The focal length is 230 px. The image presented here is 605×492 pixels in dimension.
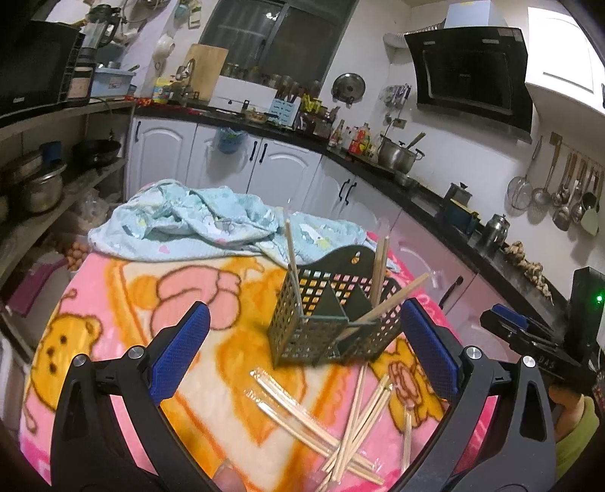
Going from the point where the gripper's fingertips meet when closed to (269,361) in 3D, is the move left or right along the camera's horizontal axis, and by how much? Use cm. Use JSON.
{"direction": "left", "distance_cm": 4.2}

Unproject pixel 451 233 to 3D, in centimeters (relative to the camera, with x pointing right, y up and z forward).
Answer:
(44.0, 2.1, 58.5)

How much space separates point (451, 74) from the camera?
0.878 metres

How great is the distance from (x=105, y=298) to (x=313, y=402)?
0.322 m

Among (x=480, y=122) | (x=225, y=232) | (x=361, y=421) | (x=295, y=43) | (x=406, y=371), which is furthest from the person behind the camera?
(x=295, y=43)

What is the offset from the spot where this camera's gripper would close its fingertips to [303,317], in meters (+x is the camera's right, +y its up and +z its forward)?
(0.002, -0.042, 0.097)

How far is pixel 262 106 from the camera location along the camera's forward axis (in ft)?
5.322

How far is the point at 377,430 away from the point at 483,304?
18.32 inches

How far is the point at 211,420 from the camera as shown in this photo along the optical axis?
18.0cm

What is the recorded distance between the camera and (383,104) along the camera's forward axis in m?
1.704

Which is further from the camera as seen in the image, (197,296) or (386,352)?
(386,352)

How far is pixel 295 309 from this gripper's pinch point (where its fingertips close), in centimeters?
10.6

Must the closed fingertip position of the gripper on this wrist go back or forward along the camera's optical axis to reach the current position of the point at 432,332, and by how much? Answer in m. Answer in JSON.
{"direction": "back", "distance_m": 0.049}

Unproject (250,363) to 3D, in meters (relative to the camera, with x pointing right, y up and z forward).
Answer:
(-0.066, -0.157, 0.264)

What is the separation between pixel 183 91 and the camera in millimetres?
1258

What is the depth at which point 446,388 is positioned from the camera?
60mm

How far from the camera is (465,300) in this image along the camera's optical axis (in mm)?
523

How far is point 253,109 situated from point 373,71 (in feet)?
3.821

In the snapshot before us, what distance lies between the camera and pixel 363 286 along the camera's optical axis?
0.326 meters

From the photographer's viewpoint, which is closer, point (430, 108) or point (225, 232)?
point (225, 232)

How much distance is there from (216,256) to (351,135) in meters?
1.643

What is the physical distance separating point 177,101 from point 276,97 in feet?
2.584

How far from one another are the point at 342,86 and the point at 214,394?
2.122m

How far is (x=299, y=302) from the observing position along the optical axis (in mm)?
230

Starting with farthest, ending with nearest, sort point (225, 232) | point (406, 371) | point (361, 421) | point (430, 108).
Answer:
point (430, 108)
point (225, 232)
point (406, 371)
point (361, 421)

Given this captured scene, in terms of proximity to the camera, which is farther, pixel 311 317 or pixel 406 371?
pixel 406 371

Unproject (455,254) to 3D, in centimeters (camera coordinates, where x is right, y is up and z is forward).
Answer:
(45.2, -4.1, 57.8)
